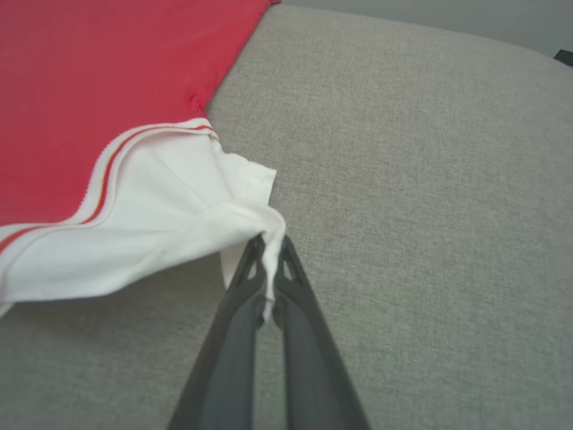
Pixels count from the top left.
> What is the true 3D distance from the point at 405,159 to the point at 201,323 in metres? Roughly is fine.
0.16
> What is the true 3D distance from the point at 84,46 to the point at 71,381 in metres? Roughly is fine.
0.25
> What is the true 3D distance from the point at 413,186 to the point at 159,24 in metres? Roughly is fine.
0.26
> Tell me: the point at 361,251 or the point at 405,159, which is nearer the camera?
point at 361,251
